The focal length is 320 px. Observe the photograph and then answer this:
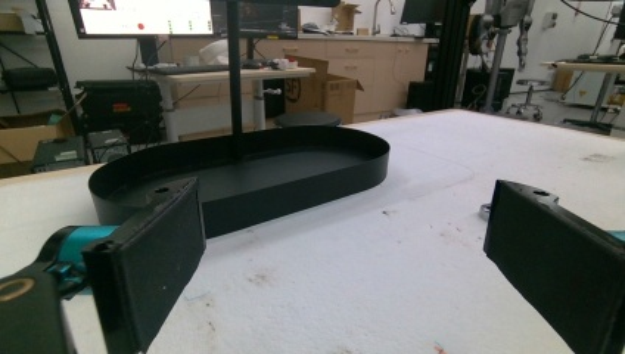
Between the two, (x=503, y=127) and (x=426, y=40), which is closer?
(x=503, y=127)

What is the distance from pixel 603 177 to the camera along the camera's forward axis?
0.357 m

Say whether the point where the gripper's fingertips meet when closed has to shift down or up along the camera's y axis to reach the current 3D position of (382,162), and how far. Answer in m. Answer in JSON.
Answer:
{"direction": "up", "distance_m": 0.022}

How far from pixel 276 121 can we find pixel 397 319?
4.373ft

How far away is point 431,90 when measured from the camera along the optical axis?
2922 millimetres

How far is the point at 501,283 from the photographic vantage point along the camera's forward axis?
0.642 feet

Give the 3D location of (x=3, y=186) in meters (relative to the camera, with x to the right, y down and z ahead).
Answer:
(-0.310, 0.010, 0.319)

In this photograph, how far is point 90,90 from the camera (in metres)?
2.281

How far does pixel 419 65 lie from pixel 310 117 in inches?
93.25

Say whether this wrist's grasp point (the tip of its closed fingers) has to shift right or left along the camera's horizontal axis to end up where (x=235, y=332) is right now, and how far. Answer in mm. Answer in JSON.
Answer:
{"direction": "left", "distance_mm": 48}

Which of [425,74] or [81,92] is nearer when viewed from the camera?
[81,92]

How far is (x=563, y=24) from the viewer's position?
353.5 centimetres

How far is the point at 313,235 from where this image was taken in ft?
0.796

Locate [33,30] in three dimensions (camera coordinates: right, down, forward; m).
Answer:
(-2.016, -1.059, 2.296)

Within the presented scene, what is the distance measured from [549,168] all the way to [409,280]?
0.299m

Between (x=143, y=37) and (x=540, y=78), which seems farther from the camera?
(x=540, y=78)

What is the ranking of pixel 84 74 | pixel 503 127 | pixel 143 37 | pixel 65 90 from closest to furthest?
pixel 503 127, pixel 143 37, pixel 65 90, pixel 84 74

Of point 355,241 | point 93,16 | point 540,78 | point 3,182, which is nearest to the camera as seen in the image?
point 355,241

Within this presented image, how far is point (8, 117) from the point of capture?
206.8 cm

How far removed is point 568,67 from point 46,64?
3.434 meters

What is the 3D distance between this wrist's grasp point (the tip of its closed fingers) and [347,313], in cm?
8.9

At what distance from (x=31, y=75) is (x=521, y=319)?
2.989 meters

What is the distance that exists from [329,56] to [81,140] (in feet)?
6.583

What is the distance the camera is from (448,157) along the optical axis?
1.357ft

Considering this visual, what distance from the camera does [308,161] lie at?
0.391 meters

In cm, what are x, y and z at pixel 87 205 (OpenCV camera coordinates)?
(-20.2, 2.6, 28.6)

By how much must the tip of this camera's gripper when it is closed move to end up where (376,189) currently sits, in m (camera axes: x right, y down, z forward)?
(0.054, 0.005, 0.205)
